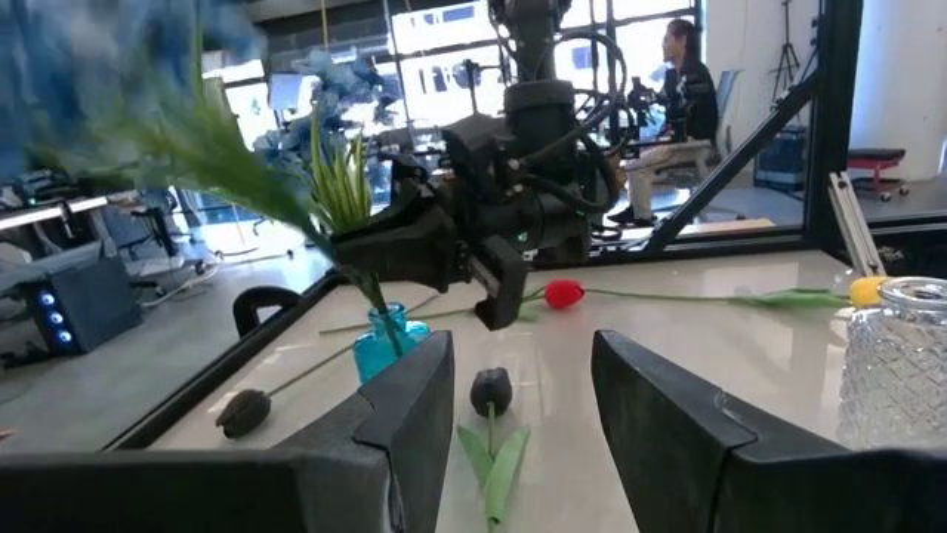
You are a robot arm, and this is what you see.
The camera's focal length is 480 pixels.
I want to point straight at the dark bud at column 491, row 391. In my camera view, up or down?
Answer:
Down
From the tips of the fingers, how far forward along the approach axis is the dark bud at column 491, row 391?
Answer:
About 0.243 meters
